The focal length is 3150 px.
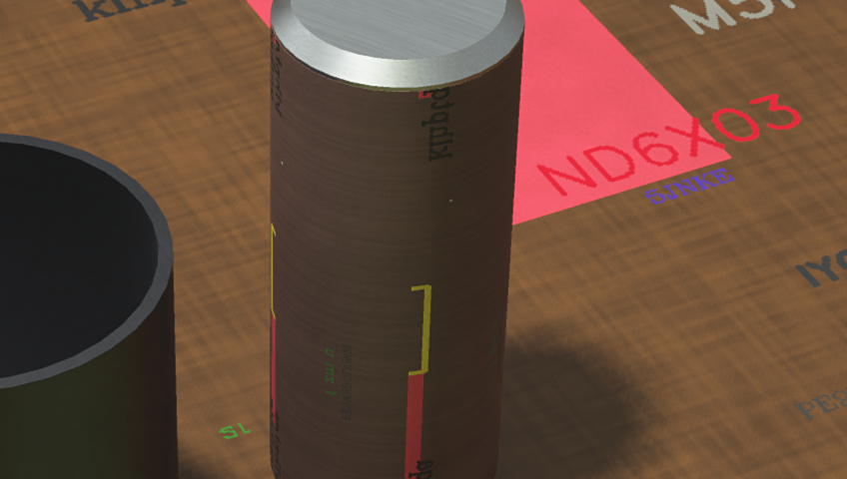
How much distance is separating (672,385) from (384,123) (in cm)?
15.3

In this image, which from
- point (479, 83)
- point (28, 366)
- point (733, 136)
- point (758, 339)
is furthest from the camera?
point (733, 136)

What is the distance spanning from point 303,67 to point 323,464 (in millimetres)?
106

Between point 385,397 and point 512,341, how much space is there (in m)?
0.093

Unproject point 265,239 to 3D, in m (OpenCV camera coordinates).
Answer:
(-0.040, 0.000, 0.804)

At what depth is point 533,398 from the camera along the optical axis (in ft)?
2.492

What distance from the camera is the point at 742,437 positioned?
2.464ft

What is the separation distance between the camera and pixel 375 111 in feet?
2.101

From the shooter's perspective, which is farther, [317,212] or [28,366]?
[28,366]

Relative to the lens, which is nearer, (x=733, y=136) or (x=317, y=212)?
(x=317, y=212)

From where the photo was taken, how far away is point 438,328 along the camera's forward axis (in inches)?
26.73

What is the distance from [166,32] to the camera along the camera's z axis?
2.870 feet

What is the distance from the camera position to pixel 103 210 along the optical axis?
67.0 centimetres

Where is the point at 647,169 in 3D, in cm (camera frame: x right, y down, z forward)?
(5.9, -1.9, 83.3)

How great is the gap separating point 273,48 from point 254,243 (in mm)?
154

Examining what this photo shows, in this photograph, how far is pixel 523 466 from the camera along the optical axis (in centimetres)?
74.1

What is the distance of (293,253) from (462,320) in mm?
40

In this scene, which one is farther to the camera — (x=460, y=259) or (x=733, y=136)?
(x=733, y=136)

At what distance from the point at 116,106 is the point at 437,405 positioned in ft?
0.625

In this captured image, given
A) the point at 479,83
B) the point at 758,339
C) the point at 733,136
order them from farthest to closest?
1. the point at 733,136
2. the point at 758,339
3. the point at 479,83

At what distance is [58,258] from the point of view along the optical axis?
687 mm

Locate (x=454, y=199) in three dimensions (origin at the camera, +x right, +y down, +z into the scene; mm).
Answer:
(7, -8, 658)

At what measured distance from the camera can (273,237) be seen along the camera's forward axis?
686 mm
